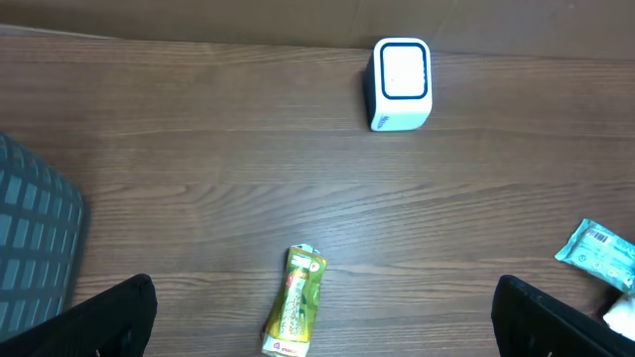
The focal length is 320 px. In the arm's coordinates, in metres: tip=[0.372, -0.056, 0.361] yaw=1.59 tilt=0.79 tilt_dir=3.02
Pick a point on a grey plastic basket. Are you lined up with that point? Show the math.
Grey plastic basket: at (45, 214)
Spot straight below the gripper: (281, 288)
Error right in the image ≈ -0.251 m
Error up in the image ≈ 0.071 m
Image right, in the arm's axes = (cos(yaw), sin(yaw)) = (cos(1.59), sin(1.59)) = (-0.019, 1.000)
Image up, in the arm's axes = (-sin(yaw), cos(yaw)) = (-1.000, -0.019)
Move = error right × image right + error up × image up = -0.251 × (-0.019, 1.000) + 0.071 × (-1.000, -0.019) = (-0.066, -0.252) m
New position = tip + move = (0.372, -0.056) + (-0.066, -0.252) = (0.306, -0.308) m
Length of the move = √((-0.066)² + (-0.252)²) = 0.260 m
Lined up (within 0.02 m)? 0.260 ≥ 0.02, so no
